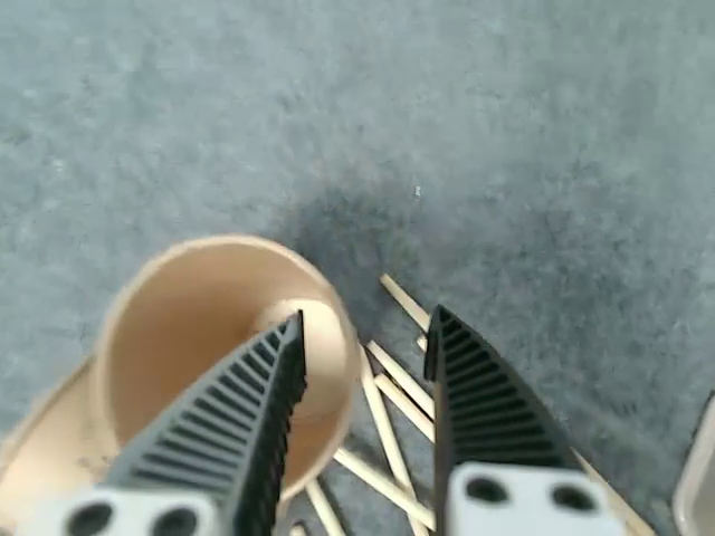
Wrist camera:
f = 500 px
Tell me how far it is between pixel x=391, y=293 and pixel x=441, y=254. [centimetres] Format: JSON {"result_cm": 2.9}
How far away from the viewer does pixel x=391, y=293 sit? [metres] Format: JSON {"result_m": 0.222}
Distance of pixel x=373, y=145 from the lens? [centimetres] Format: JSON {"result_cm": 23.5}
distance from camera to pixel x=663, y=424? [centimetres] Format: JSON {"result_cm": 21.0}
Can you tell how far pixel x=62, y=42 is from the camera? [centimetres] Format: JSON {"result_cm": 25.3}
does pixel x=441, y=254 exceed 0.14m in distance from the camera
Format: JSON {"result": true}
